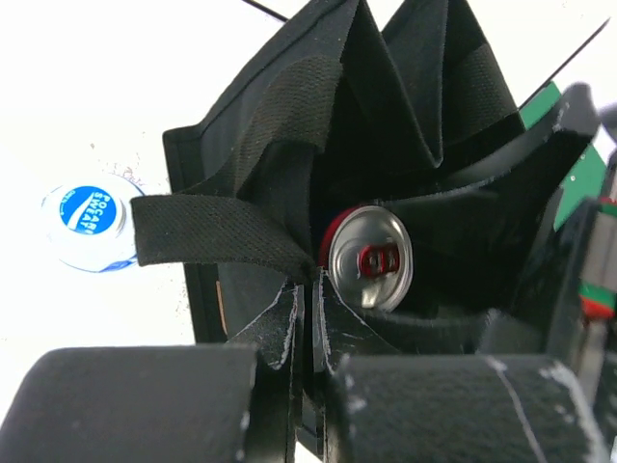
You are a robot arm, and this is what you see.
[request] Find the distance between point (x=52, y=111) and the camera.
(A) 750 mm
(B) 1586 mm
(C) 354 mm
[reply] (C) 354 mm
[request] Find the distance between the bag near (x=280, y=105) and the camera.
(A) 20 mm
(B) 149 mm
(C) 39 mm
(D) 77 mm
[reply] (B) 149 mm
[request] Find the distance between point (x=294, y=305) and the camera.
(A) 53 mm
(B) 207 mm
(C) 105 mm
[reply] (C) 105 mm
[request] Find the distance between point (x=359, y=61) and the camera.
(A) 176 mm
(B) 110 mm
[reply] (A) 176 mm
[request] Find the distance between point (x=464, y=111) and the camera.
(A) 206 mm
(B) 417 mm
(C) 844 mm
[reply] (A) 206 mm
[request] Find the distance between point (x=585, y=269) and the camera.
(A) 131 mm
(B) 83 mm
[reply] (B) 83 mm
